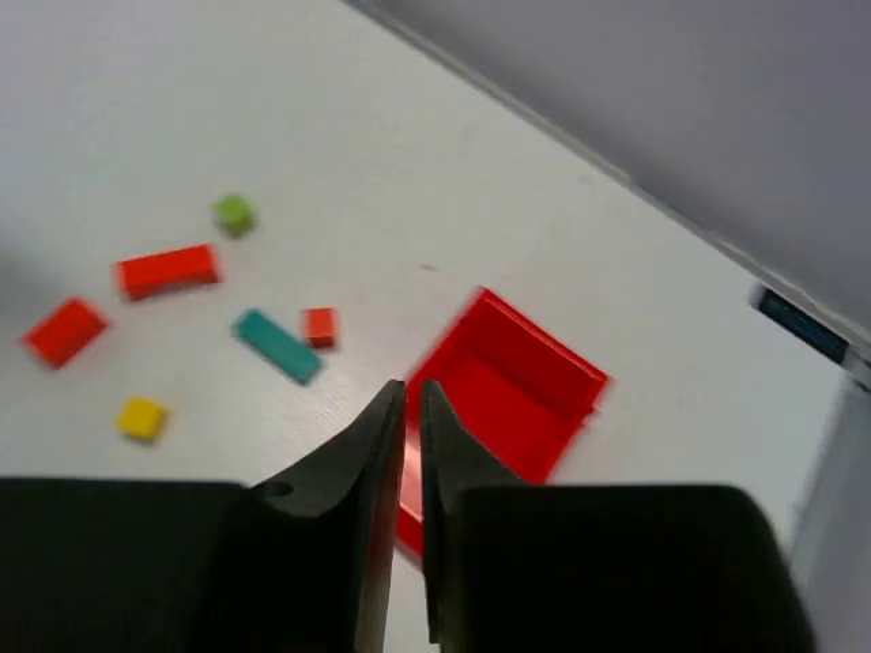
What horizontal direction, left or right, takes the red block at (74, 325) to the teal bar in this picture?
right
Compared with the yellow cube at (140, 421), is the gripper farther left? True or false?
false
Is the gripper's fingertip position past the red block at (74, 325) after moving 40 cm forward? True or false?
true
